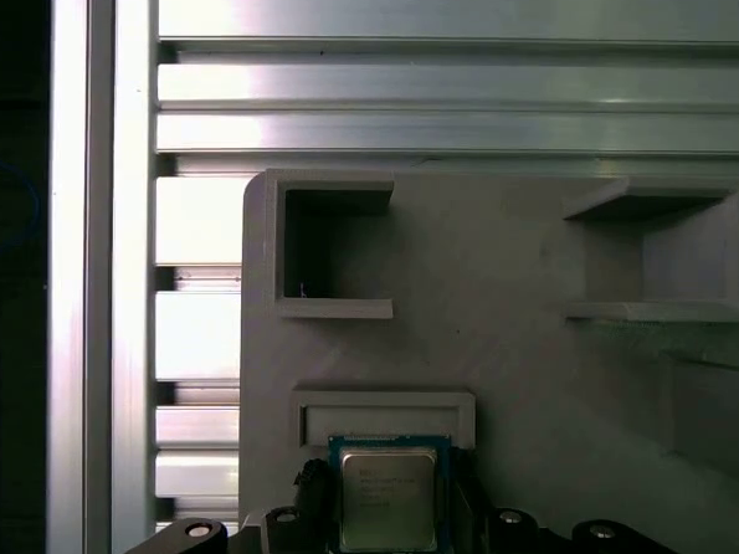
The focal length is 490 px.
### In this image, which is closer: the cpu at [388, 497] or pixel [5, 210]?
the cpu at [388, 497]

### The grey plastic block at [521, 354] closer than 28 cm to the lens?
yes

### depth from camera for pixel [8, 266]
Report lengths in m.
1.015 m

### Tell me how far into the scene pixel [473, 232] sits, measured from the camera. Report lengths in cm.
16.8 cm

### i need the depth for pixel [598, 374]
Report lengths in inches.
6.6 in

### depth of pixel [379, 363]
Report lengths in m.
0.165 m

